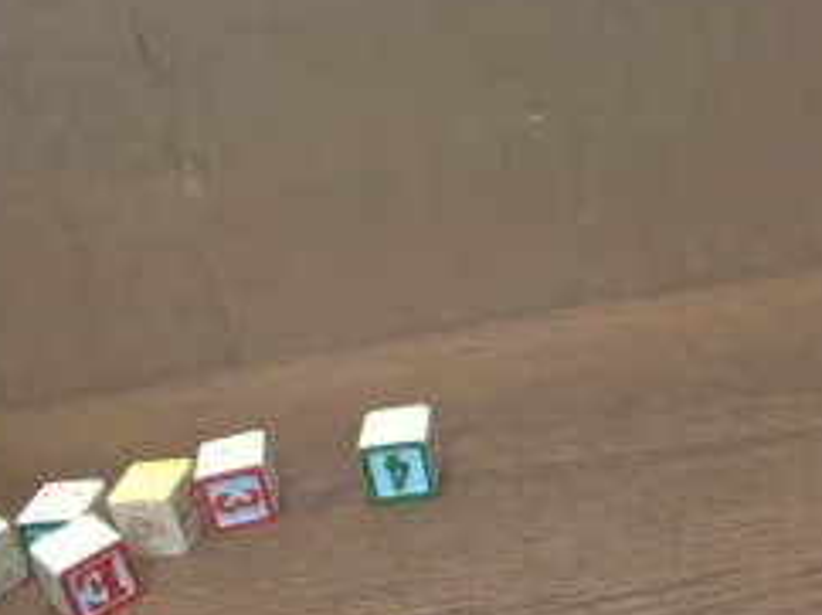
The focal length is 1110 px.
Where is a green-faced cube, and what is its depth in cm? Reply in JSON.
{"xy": [399, 467], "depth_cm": 47.8}
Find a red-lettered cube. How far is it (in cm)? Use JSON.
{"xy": [83, 555], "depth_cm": 43.8}
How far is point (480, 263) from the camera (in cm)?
62.5
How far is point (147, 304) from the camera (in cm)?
64.1
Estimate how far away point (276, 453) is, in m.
0.55
